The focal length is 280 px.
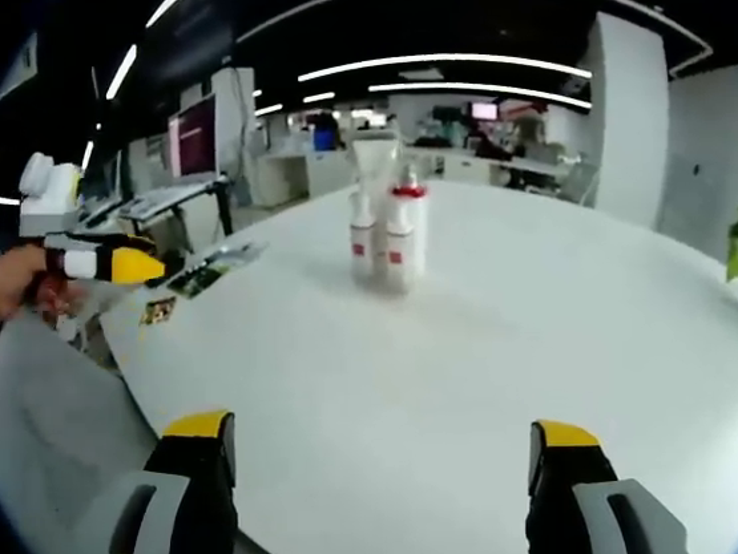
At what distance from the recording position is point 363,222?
33.5cm

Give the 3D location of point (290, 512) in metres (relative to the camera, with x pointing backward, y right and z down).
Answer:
(-0.132, -0.054, 0.153)

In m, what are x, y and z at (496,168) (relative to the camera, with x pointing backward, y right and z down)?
(-2.218, 1.133, -0.997)

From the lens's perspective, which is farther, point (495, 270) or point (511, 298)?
point (495, 270)

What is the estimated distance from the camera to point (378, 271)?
0.356 m

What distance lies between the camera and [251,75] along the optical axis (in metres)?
3.432

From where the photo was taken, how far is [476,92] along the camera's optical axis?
397.5cm

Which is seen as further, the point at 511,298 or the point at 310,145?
the point at 310,145

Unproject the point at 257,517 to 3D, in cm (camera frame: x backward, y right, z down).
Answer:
(-12.5, -7.7, 15.8)

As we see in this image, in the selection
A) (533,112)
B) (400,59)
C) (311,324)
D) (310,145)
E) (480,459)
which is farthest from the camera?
(400,59)

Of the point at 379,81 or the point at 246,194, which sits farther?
the point at 379,81

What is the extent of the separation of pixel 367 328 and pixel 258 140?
4058mm

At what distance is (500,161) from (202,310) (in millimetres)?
2357

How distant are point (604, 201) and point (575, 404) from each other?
8.691ft

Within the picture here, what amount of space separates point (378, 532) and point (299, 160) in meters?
3.814

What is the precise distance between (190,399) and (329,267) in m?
0.276

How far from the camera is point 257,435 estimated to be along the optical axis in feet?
0.612

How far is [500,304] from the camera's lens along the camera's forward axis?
322 mm

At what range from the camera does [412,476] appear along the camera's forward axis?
6.10 inches

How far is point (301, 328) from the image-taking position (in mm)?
302

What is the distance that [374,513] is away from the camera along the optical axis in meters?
0.132

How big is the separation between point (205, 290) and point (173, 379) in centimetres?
18.7

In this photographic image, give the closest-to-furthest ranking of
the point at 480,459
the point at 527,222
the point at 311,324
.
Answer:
the point at 480,459, the point at 311,324, the point at 527,222
